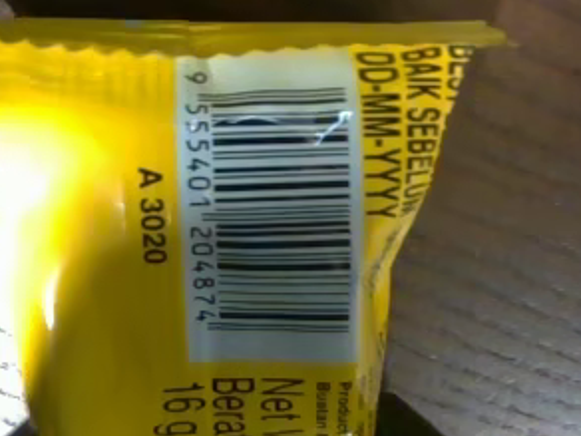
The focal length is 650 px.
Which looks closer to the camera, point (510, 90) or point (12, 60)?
point (12, 60)

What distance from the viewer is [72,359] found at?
0.228ft

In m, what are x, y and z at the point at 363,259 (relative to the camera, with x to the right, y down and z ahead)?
(0.007, 0.004, 0.071)

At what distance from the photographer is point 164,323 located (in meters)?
0.07

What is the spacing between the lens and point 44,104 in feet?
0.20

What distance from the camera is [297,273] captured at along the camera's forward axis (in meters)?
0.07

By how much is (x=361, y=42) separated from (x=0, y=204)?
0.134ft

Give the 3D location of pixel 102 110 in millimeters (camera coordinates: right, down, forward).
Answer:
(-19, -11, 63)

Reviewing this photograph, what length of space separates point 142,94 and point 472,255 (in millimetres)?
51

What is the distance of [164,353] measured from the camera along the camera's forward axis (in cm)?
7.0

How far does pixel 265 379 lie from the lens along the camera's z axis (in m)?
0.07

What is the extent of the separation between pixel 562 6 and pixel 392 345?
49mm

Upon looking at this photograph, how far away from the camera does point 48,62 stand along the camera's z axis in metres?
0.06

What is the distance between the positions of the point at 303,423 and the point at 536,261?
40mm

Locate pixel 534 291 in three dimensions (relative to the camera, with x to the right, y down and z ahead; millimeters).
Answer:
(33, 10, 94)

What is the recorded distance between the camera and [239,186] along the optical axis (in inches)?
2.60

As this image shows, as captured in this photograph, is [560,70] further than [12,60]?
Yes

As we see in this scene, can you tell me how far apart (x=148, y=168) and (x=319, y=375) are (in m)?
0.03

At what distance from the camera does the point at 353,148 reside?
0.07 meters

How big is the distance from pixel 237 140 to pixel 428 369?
5.1 centimetres
